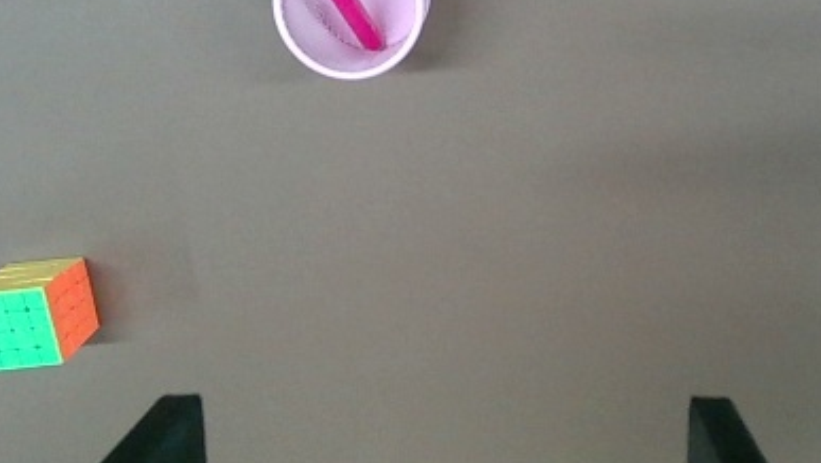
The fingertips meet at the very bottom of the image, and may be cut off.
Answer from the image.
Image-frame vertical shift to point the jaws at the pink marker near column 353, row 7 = Up
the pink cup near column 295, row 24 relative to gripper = 0.118 m to the left / 0.101 m up / 0.363 m forward
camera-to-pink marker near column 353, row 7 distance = 0.530 m
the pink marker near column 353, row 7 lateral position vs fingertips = 0.084 m to the left
